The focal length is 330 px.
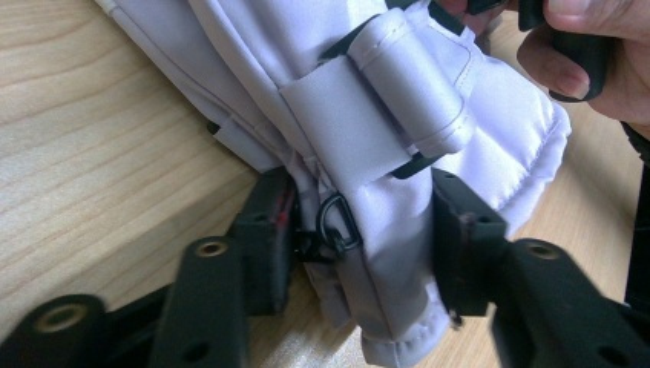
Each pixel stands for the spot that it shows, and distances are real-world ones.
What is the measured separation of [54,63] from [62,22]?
14 millimetres

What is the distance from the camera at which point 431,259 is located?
0.285 ft

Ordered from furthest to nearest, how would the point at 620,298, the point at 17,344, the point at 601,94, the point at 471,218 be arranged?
1. the point at 620,298
2. the point at 601,94
3. the point at 471,218
4. the point at 17,344

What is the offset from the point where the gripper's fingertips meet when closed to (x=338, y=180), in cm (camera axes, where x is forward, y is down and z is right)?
(-3.6, -0.8, -0.7)

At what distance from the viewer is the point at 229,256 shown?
0.07 m

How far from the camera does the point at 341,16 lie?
7.3 cm

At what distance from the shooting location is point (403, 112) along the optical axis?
70 mm

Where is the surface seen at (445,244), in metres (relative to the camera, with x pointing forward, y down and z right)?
(0.080, 0.014, 0.029)

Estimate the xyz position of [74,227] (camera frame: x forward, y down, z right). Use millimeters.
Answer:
(81, 11, -61)

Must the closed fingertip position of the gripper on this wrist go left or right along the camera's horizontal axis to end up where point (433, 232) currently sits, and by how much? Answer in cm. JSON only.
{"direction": "right", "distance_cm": 1.8}

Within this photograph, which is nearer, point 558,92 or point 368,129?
point 368,129

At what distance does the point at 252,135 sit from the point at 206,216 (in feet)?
0.09

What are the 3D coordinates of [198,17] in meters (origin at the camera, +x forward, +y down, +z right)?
(0.078, -0.039, -0.030)

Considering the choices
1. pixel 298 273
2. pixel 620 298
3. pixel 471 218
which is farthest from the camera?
pixel 620 298

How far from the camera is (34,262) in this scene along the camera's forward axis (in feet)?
0.24

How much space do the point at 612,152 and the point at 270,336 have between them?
32.2 cm

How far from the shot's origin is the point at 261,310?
0.240ft

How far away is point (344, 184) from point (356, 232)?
0.040 feet

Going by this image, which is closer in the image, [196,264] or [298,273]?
[196,264]

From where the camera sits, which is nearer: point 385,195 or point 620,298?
point 385,195

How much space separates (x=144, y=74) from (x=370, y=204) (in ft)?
0.26

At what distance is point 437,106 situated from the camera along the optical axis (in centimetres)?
6.7

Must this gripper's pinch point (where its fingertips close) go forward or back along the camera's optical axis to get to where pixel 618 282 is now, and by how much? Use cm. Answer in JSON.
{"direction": "forward", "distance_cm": 9.6}

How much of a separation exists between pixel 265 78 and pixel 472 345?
12.8 centimetres

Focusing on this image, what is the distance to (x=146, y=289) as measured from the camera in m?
0.08

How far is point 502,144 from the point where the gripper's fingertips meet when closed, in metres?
0.06

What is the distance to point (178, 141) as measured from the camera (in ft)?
0.33
